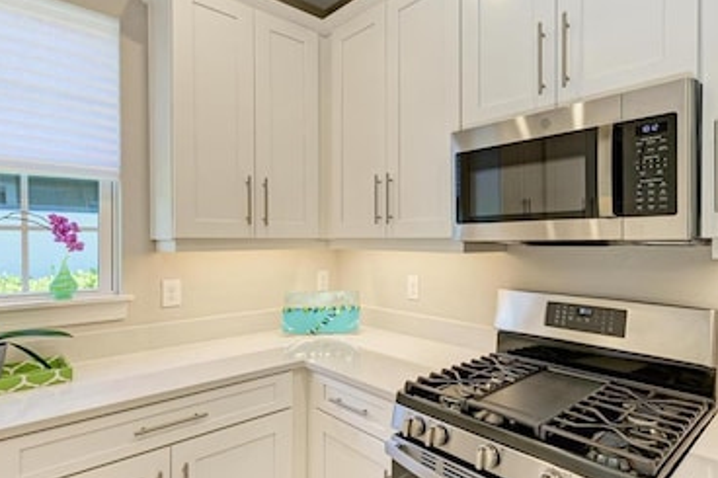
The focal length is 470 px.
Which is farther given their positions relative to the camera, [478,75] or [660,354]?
[478,75]

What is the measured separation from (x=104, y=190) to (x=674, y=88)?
7.11 feet

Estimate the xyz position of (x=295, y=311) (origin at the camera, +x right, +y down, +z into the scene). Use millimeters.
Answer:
(-297, 360, 2425)

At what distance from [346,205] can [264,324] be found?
80cm

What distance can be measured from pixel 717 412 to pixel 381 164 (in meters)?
1.48

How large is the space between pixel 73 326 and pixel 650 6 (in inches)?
90.1

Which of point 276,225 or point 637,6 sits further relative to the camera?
point 276,225

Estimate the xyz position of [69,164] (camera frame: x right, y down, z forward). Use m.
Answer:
(-1.13, -0.30, 2.04)

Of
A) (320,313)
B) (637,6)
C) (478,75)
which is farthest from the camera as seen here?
(320,313)

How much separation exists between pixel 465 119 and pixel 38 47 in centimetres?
166

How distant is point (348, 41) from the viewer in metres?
2.23

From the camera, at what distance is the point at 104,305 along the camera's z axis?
6.89ft

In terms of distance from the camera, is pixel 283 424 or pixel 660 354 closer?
pixel 660 354

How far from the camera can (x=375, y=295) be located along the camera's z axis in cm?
257

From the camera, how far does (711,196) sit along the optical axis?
3.45ft

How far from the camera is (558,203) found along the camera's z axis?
1340mm

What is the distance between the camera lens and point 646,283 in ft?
4.78

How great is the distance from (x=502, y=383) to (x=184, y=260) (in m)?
1.58

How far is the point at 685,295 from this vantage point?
1.37 meters

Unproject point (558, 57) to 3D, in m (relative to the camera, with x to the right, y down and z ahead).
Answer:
(0.61, -0.54, 1.35)

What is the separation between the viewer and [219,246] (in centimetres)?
213

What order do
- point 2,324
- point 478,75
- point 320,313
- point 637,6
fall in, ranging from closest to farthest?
point 637,6 → point 478,75 → point 2,324 → point 320,313

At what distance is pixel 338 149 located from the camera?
7.56ft
